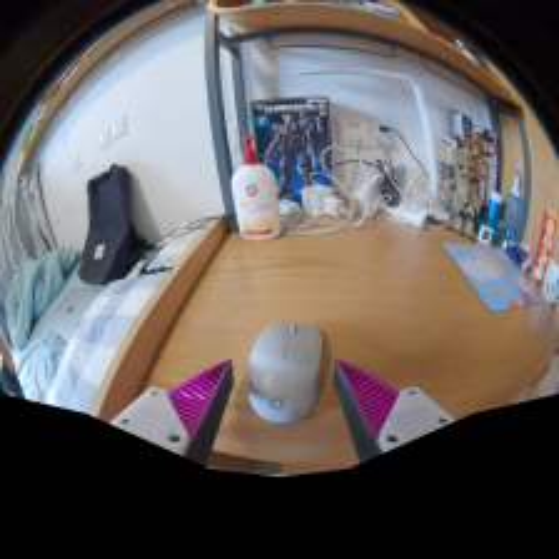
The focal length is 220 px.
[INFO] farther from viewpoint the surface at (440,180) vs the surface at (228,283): the surface at (440,180)
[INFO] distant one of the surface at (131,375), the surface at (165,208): the surface at (165,208)
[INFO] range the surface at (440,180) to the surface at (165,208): 94.4cm
